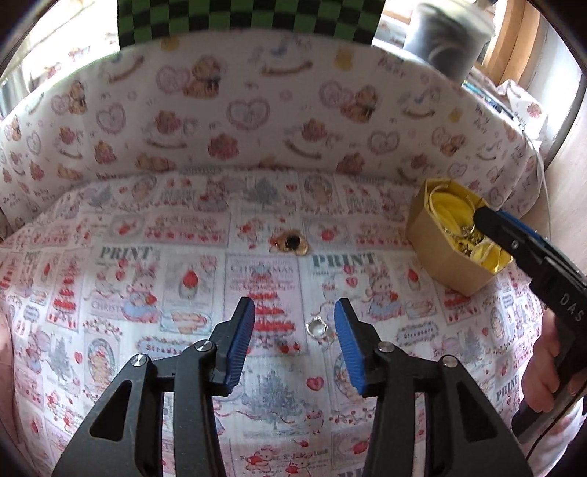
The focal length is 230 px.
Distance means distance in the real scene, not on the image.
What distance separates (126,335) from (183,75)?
191mm

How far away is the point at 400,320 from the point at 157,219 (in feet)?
0.682

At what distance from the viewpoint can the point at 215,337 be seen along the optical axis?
0.265 ft

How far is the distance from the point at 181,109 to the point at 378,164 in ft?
0.668

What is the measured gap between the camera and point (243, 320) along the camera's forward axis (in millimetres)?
95

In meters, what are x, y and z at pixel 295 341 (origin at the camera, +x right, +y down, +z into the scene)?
(0.002, 0.061, 0.134)

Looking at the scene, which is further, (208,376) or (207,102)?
(207,102)

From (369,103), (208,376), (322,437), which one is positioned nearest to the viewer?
(208,376)

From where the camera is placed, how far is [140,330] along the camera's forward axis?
11.5cm

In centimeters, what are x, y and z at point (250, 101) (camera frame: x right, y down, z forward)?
(-3.4, -11.6, 15.4)

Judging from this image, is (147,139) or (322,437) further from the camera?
(147,139)

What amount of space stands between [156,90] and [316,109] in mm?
136

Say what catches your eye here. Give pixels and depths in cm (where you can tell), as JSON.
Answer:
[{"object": "small clear gem", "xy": [316, 327]}, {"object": "printed cloth", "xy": [109, 293], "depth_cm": 12.1}]

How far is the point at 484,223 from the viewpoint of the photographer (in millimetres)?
110

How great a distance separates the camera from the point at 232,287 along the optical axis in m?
0.146

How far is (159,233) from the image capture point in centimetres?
15.6

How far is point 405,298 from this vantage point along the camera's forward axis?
0.159m

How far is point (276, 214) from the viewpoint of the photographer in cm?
18.7
